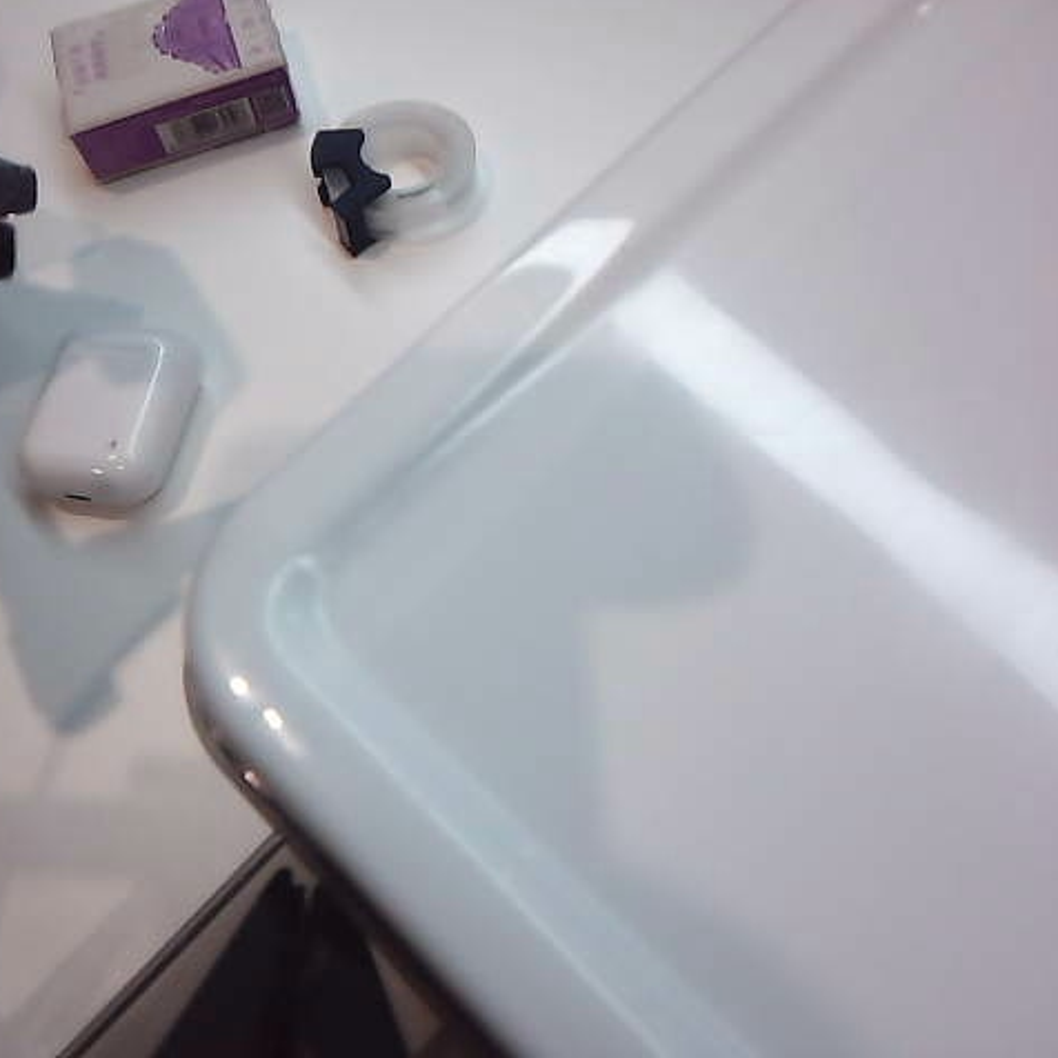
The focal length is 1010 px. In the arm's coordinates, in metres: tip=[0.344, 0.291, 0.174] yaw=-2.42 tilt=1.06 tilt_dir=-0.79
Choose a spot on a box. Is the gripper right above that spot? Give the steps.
Box: at (167, 78)
Where the gripper would land: (434, 1008)
Offset right in the picture ≈ -0.086 m
Offset up in the picture ≈ 0.264 m
Picture right, in the arm's axes = (cos(yaw), sin(yaw)) = (cos(-2.42), sin(-2.42)) = (-0.751, -0.661)
Picture up, in the arm's axes = (-sin(yaw), cos(yaw)) = (0.661, -0.751)
Move = offset right × picture right + offset up × picture up = -0.086 × (-0.751, -0.661) + 0.264 × (0.661, -0.751) = (0.239, -0.141) m
Target = tip + move = (0.344, 0.291) + (0.239, -0.141) = (0.583, 0.150) m
Distance to move = √(0.239² + (-0.141)²) = 0.277 m
Lined up (within 0.02 m)? 0.277 ≥ 0.02, so no
